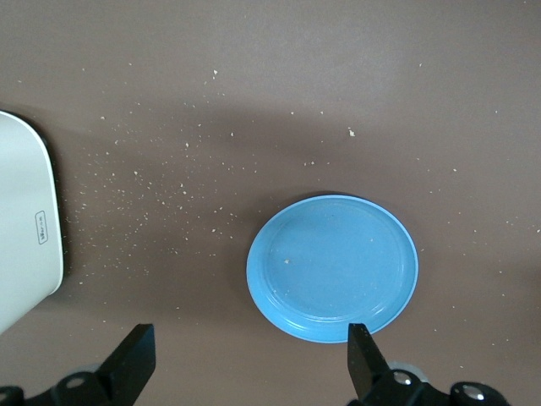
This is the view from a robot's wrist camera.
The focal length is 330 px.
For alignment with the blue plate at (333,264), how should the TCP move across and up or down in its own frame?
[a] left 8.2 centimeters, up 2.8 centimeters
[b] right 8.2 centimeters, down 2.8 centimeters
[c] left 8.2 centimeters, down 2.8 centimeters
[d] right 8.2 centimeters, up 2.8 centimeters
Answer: [b] right 8.2 centimeters, down 2.8 centimeters
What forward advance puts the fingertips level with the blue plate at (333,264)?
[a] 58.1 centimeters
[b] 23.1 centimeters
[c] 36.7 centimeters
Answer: [b] 23.1 centimeters
